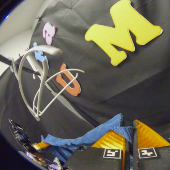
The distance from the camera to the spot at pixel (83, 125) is 1.020 meters.
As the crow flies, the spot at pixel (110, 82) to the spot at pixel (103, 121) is 0.577 meters.
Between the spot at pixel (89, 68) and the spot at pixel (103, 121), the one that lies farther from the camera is the spot at pixel (103, 121).
